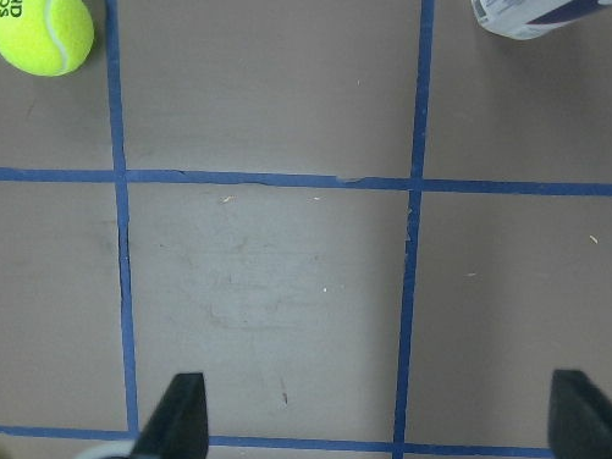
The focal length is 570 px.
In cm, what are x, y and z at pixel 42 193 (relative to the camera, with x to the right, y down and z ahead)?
(-21.6, -2.9, 48.0)

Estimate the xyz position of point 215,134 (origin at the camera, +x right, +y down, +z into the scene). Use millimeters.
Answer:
(-71, -75, 459)

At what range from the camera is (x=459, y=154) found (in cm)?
44.8

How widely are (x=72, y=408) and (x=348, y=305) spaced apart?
0.27 metres

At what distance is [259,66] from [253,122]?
4.3 cm

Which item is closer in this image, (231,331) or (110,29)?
(110,29)

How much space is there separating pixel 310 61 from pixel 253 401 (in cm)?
29.3

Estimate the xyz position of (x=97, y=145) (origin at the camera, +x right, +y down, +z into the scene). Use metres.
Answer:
(-0.167, -0.067, 0.468)

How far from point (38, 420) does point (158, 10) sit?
14.69 inches

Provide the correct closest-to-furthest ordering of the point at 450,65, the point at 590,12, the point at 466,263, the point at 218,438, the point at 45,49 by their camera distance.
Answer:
the point at 590,12
the point at 45,49
the point at 450,65
the point at 466,263
the point at 218,438

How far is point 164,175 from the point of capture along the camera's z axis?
0.47 meters

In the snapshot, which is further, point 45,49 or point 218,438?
point 218,438

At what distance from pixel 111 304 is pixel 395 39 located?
12.57 inches

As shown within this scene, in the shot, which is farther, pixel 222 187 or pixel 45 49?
pixel 222 187

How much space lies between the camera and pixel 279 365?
498 millimetres

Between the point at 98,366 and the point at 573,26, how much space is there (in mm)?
480

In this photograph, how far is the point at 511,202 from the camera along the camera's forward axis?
453 millimetres

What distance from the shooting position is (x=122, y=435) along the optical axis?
1.716ft

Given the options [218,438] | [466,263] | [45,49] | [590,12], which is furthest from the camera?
[218,438]

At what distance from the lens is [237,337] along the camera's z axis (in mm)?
495

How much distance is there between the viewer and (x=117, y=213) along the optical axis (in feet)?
1.57

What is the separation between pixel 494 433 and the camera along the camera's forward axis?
49.7cm

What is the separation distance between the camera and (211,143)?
46.1 cm
